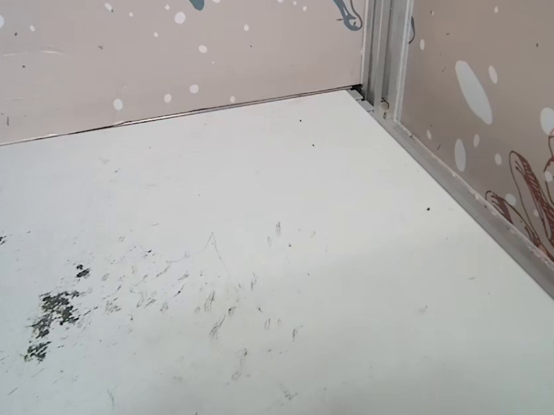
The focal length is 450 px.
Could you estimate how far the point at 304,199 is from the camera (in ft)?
1.119

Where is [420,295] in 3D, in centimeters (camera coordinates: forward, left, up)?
(26.6, -8.8, -4.9)

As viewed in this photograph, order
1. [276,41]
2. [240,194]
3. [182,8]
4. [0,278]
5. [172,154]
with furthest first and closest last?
[276,41]
[182,8]
[172,154]
[240,194]
[0,278]

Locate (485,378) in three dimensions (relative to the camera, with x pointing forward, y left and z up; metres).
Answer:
(0.223, -0.107, -0.081)

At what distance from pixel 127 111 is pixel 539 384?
427mm

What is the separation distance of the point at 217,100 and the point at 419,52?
0.223 m

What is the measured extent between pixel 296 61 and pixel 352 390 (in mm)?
369

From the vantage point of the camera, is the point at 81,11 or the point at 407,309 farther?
the point at 81,11

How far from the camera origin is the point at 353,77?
0.532m

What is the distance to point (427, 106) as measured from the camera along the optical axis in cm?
46.6

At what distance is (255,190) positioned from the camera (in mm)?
353

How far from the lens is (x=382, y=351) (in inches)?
9.36

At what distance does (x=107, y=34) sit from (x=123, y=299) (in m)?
0.274

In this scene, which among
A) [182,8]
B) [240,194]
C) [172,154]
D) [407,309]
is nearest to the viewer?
[407,309]

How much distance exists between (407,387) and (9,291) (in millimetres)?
238

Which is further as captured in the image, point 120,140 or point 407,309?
point 120,140

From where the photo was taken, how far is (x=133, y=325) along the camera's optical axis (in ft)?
0.852

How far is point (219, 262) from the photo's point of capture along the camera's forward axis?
295 mm

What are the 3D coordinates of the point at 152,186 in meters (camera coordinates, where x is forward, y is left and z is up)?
(0.363, 0.098, 0.016)

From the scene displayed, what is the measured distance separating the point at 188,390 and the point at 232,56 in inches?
13.65

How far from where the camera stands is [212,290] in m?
0.276

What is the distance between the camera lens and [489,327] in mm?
246

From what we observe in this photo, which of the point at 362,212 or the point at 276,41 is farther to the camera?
the point at 276,41
